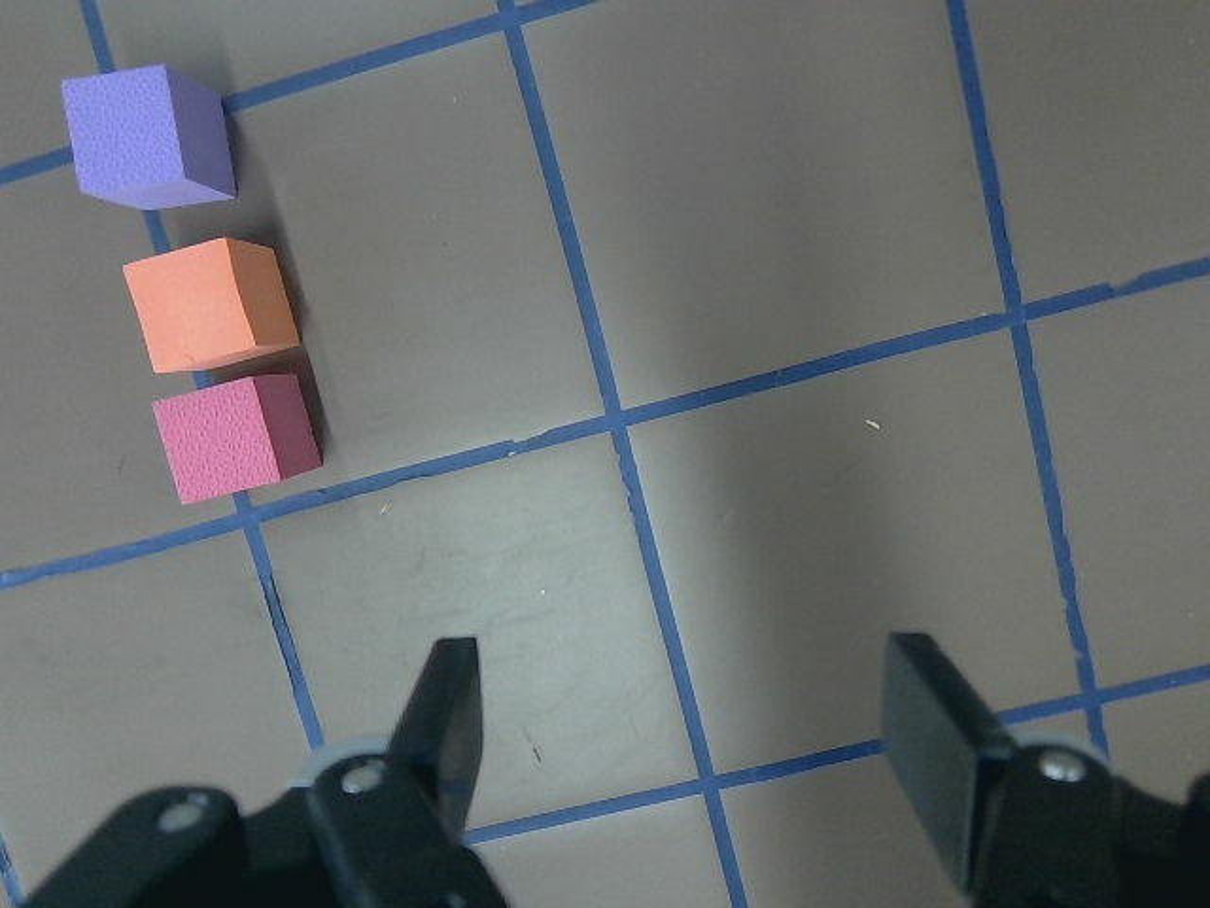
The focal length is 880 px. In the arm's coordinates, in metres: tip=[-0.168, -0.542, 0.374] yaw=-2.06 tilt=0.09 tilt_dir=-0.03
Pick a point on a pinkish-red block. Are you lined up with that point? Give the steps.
Pinkish-red block: at (237, 436)
Spot straight below the gripper: (681, 439)
Error right in the picture ~ -0.245 m
Error up in the picture ~ 0.010 m
Picture right, in the arm's axes = (cos(yaw), sin(yaw)) = (cos(-2.06), sin(-2.06)) = (-0.470, -0.883)
Picture up, in the arm's axes = (-sin(yaw), cos(yaw)) = (0.883, -0.470)
Move = error right * picture right + error up * picture up = -0.245 * (-0.470, -0.883) + 0.010 * (0.883, -0.470) = (0.124, 0.212) m
Goal = tip + move = (-0.168, -0.542) + (0.124, 0.212) = (-0.044, -0.330) m
Length of the move = sqrt(0.124**2 + 0.212**2) = 0.246 m
Lined up (within 0.02 m)? 0.246 >= 0.02, so no
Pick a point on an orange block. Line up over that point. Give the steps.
Orange block: at (212, 303)
Spot straight below the gripper: (681, 439)
Error right in the picture ~ -0.254 m
Error up in the picture ~ 0.083 m
Picture right, in the arm's axes = (cos(yaw), sin(yaw)) = (cos(-2.06), sin(-2.06)) = (-0.470, -0.883)
Picture up, in the arm's axes = (-sin(yaw), cos(yaw)) = (0.883, -0.470)
Move = error right * picture right + error up * picture up = -0.254 * (-0.470, -0.883) + 0.083 * (0.883, -0.470) = (0.193, 0.185) m
Goal = tip + move = (-0.168, -0.542) + (0.193, 0.185) = (0.025, -0.357) m
Length of the move = sqrt(0.193**2 + 0.185**2) = 0.267 m
Already lined up (within 0.02 m)? 0.267 >= 0.02, so no
